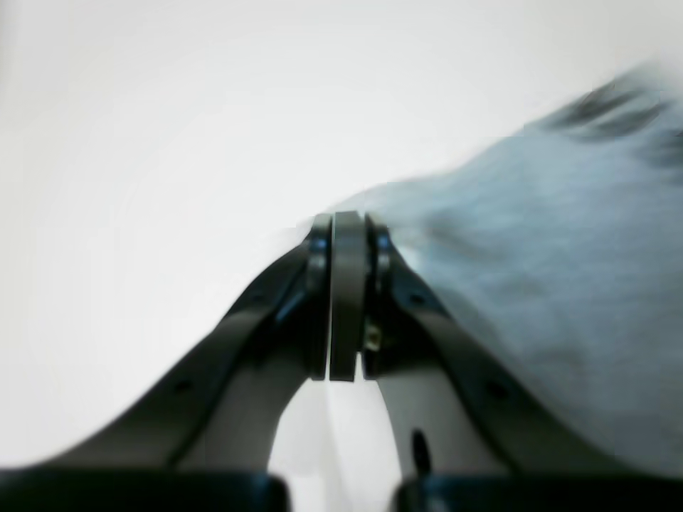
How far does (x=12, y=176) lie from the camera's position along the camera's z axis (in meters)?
0.273

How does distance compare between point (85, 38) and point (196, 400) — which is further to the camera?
point (85, 38)

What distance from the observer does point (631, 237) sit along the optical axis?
218mm

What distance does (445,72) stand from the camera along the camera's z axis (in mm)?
272

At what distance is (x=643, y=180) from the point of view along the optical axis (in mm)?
228

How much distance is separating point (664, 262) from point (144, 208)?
1.036 feet

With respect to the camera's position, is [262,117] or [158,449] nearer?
[158,449]

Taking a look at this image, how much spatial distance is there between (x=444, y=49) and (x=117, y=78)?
24.5 centimetres

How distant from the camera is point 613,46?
26.7 centimetres

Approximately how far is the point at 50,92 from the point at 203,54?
120mm

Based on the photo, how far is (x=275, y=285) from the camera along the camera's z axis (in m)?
0.091

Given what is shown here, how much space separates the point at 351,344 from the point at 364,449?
5.07 inches

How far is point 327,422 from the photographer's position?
0.678ft

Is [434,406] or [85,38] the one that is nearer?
[434,406]

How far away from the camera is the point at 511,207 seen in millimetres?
231

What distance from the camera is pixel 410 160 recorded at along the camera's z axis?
0.826 feet

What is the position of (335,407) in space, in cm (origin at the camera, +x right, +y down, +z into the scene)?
(-0.3, 8.2, 20.8)

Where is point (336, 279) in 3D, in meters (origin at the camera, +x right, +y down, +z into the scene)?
(-0.001, 0.006, 0.096)

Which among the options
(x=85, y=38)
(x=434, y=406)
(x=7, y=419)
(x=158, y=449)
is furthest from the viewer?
(x=85, y=38)

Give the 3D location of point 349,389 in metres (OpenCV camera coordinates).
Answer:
(0.005, 0.073, 0.210)

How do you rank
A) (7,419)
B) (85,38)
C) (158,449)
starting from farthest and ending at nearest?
(85,38), (7,419), (158,449)

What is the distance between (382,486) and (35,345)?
21.4 centimetres

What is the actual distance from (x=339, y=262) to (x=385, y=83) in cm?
21.8
